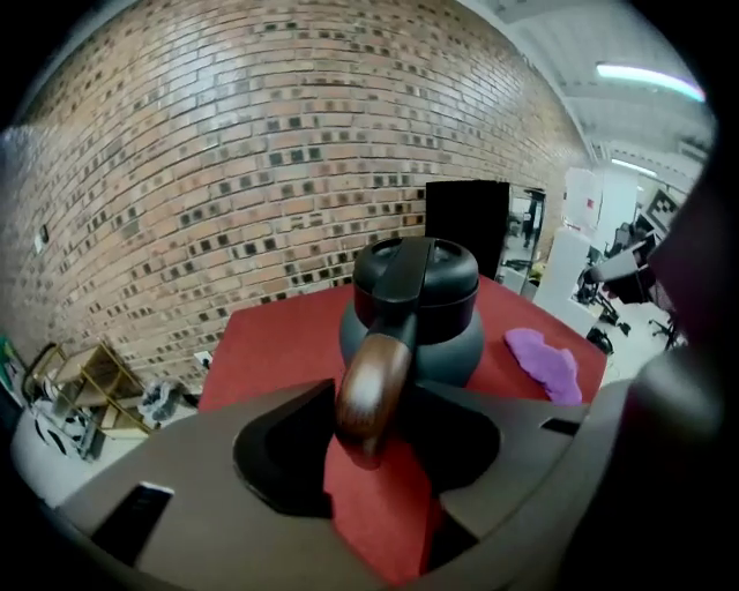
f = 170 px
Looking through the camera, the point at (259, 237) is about 58.9 centimetres away.
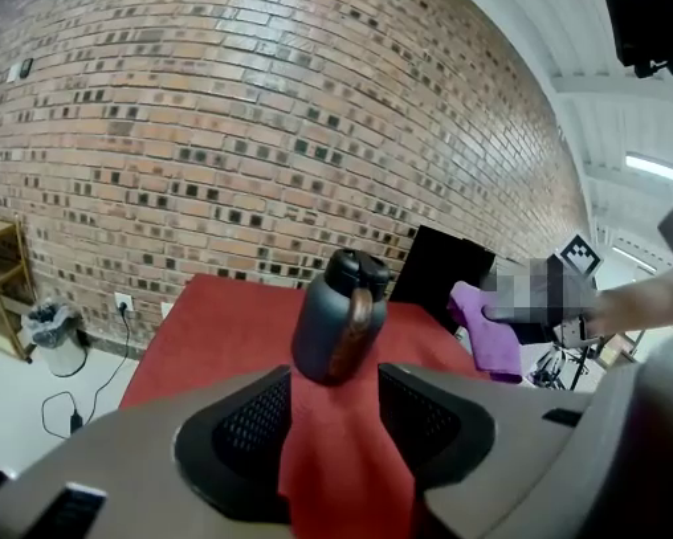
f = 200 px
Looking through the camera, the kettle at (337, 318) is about 25.0 centimetres away.
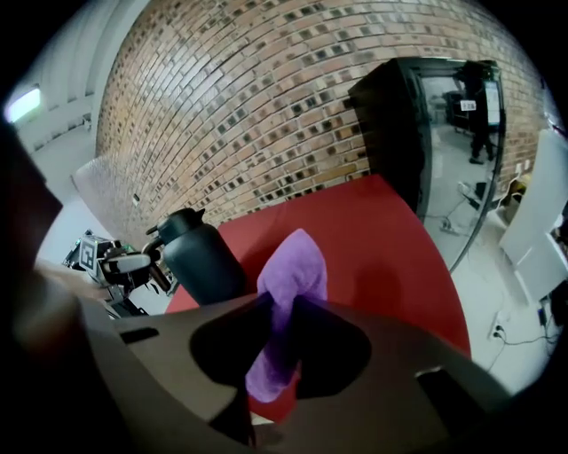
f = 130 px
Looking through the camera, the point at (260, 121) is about 54.6 centimetres away.
